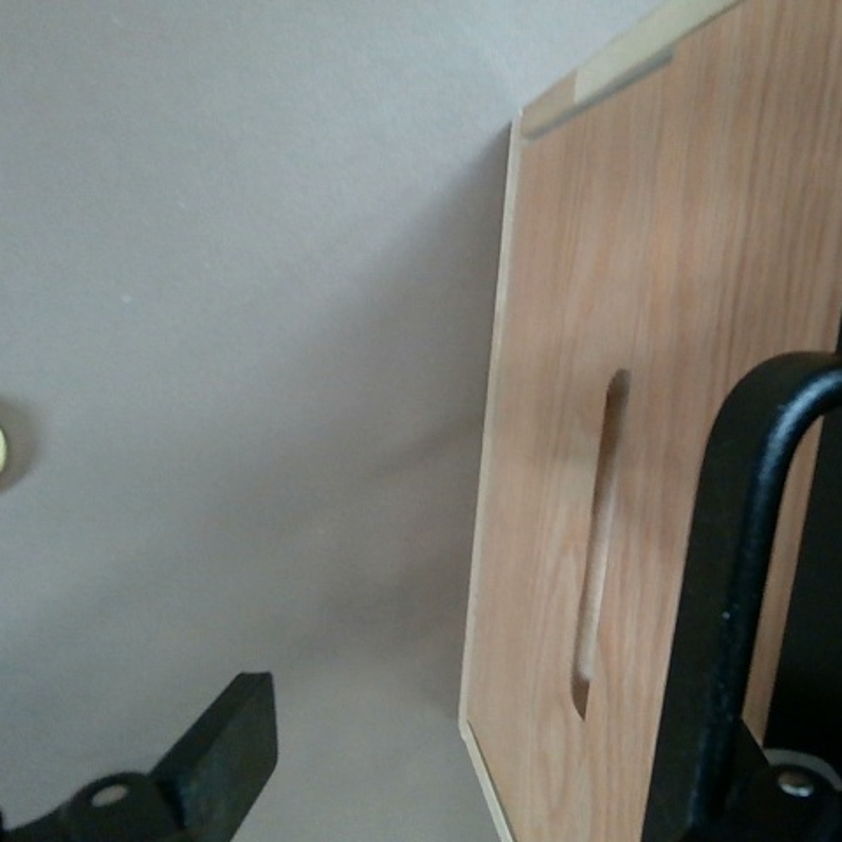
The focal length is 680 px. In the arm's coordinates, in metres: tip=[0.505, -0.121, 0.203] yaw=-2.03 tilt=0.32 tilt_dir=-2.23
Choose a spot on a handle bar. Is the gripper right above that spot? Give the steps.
Handle bar: pixel (744, 581)
Spot straight below the gripper: (370, 441)
Gap right in the image ≈ 0.025 m
Gap up in the image ≈ 0.045 m (measured parallel to the ground, though from here the point appears below the landing spot)
Image right, in the arm's axes = (cos(yaw), sin(yaw)) = (cos(-2.03), sin(-2.03)) = (-0.443, -0.896)
Image up, in the arm's axes = (-sin(yaw), cos(yaw)) = (0.896, -0.443)
Move = gap right × image right + gap up × image up = 0.025 × (-0.443, -0.896) + 0.045 × (0.896, -0.443) = (0.029, -0.042) m
Target = tip + move = (0.505, -0.121) + (0.029, -0.042) = (0.534, -0.163) m
Distance to move = √(0.029² + (-0.042)²) = 0.051 m
Lined up (within 0.02 m)? 0.051 ≥ 0.02, so no
